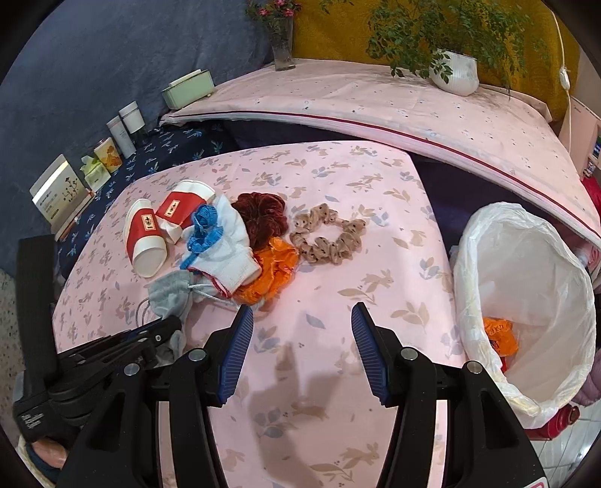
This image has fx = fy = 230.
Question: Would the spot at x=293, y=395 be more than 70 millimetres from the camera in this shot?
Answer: Yep.

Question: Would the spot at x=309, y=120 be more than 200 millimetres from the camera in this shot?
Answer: Yep.

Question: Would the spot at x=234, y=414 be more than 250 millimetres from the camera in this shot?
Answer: Nope.

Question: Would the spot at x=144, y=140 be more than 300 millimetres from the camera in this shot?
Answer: Yep.

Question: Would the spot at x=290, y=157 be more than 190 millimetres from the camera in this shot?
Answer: Yep.

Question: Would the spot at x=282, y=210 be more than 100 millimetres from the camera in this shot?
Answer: Yep.

